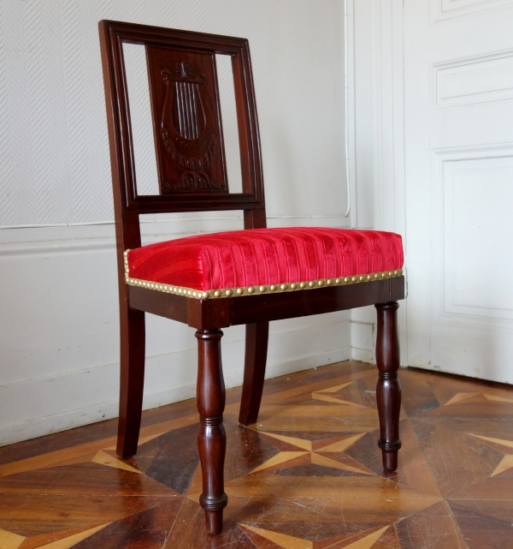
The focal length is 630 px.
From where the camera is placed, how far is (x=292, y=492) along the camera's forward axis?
4.05 ft

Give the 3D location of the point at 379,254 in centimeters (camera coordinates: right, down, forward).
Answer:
(24, -4, 123)

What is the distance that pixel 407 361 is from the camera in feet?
7.15

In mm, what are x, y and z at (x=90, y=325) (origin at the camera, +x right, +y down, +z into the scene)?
(-447, 138, 1694)

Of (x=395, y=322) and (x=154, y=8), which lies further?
(x=154, y=8)

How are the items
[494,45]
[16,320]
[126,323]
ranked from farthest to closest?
[494,45] > [16,320] > [126,323]

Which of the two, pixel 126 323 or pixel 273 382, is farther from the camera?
pixel 273 382

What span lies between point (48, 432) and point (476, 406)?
3.78ft

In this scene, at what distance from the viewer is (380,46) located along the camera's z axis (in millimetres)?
2184

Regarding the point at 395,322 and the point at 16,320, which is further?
the point at 16,320

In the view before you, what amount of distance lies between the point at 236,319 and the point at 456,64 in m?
1.36

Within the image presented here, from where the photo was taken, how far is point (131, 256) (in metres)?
1.27

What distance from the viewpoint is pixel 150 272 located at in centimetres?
119

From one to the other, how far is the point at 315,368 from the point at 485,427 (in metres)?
0.73

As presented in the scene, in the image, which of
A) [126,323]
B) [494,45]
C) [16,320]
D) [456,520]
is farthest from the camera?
[494,45]

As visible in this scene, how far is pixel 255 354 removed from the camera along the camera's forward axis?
1582mm

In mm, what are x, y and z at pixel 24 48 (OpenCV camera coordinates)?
(-571, -556, 1551)

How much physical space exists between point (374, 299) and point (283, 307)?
229 mm

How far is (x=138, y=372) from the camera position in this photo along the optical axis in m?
1.37

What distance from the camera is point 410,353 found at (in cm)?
217

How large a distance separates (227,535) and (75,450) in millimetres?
567

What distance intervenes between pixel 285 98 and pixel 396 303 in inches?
41.9

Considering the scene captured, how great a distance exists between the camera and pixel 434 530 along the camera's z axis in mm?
1067
